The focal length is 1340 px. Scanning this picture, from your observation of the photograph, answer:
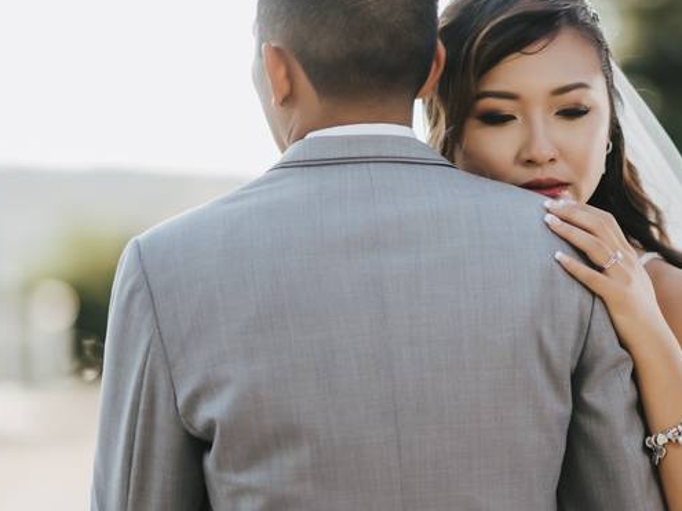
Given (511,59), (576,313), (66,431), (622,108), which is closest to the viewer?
(576,313)

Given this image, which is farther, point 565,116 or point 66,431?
point 66,431

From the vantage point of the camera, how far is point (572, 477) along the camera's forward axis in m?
1.79

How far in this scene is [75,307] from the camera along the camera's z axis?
44.8ft

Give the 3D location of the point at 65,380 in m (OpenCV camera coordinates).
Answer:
(-2.50, 1.14, 12.42)

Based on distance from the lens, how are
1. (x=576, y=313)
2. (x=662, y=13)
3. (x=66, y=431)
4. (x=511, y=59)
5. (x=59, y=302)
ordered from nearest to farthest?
1. (x=576, y=313)
2. (x=511, y=59)
3. (x=66, y=431)
4. (x=59, y=302)
5. (x=662, y=13)

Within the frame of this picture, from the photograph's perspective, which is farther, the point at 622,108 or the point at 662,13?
the point at 662,13

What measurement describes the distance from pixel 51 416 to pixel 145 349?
9.68 m

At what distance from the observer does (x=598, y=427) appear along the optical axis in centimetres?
170

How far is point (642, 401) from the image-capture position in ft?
5.72

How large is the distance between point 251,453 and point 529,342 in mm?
365

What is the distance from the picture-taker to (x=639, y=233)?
7.97ft

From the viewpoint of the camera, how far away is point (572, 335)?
1.66 metres

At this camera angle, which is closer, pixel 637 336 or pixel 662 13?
pixel 637 336

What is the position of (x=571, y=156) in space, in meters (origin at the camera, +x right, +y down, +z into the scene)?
(0.37, -0.16, 2.12)

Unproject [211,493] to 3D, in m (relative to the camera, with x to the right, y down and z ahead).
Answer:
(-0.16, 0.30, 1.71)

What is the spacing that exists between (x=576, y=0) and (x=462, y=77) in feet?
0.78

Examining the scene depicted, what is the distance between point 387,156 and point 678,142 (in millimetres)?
17761

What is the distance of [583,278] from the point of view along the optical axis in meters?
1.66

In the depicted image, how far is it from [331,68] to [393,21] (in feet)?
0.33

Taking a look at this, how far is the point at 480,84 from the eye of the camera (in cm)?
212

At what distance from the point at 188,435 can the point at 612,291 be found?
56cm

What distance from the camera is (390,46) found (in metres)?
1.69
